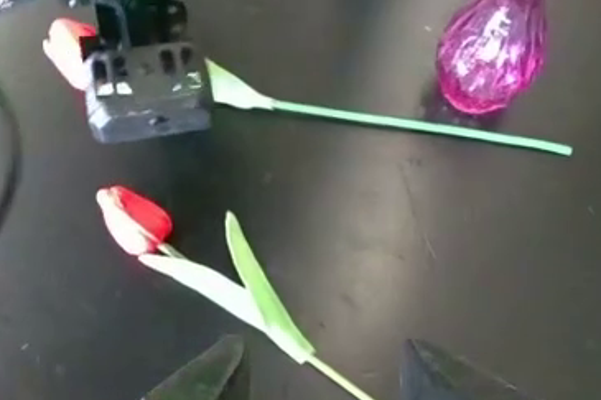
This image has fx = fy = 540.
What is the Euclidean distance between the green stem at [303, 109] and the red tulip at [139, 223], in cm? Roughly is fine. Somewhere around 13 cm.
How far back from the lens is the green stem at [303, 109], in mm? Approximately 344 mm.
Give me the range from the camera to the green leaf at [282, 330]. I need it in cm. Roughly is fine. Approximately 30 cm.
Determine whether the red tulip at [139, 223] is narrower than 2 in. yes
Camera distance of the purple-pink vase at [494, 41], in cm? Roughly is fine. I'd estimate 29 cm.
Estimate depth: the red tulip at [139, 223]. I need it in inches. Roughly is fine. It's 12 in away.
